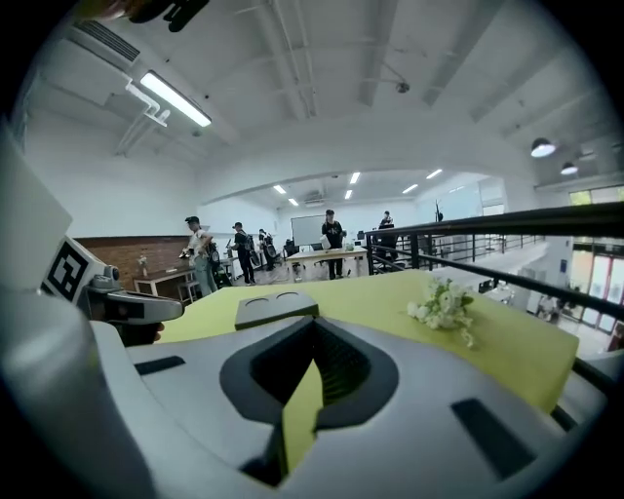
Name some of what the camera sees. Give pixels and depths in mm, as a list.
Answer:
- box (275, 308): 414 mm

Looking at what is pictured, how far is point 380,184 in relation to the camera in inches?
194.70

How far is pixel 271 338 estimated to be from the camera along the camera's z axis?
0.068 metres

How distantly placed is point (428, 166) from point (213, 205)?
4995 mm

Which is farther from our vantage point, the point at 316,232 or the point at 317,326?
the point at 316,232

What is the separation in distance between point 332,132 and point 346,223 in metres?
3.503

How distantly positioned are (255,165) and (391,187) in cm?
467.6

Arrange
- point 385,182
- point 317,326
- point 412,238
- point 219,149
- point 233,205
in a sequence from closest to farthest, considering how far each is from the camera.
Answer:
point 317,326 → point 412,238 → point 219,149 → point 233,205 → point 385,182

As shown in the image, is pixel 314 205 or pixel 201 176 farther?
pixel 314 205

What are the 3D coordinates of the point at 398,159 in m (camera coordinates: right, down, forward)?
(1.562, -1.605, 2.240)

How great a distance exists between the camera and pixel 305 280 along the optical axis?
12.538 ft

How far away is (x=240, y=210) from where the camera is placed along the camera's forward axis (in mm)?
4531

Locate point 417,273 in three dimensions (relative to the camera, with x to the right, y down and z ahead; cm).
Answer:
(54.5, 13.5, 66.6)

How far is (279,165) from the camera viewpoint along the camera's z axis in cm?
253.2

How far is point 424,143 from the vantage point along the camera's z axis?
2102mm

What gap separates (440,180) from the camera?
149.26 inches

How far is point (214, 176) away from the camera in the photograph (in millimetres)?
2797

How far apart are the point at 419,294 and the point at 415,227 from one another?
0.659 meters
